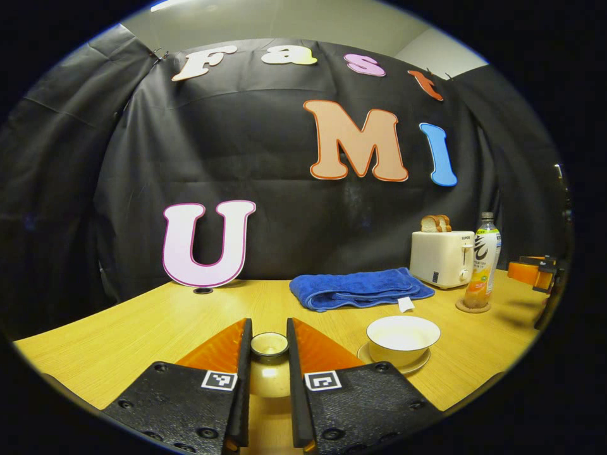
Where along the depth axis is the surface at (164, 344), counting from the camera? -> approx. 188 millimetres
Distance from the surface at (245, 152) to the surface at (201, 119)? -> approx. 235 millimetres
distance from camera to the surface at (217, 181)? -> approx. 572 millimetres
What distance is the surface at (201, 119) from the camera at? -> approx. 541 millimetres
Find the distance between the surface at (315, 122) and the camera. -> approx. 580 millimetres
